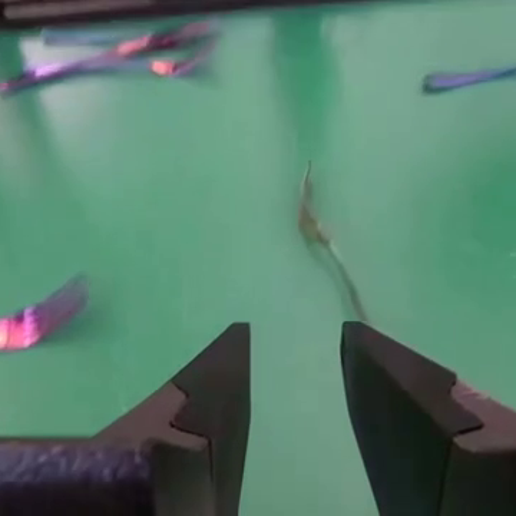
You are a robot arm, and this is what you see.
Input: Compute the lateral displacement of the spoon @ <324, 244> from the center of the fingertips.
a. right by 1.3 inches
b. left by 1.3 inches
Output: a. right by 1.3 inches
Input: How far forward, along the gripper's axis, is the spoon @ <324, 244> from the tips of the jaws?
a. 0.9 inches
b. 3.5 inches
c. 6.9 inches
d. 1.8 inches
Output: c. 6.9 inches
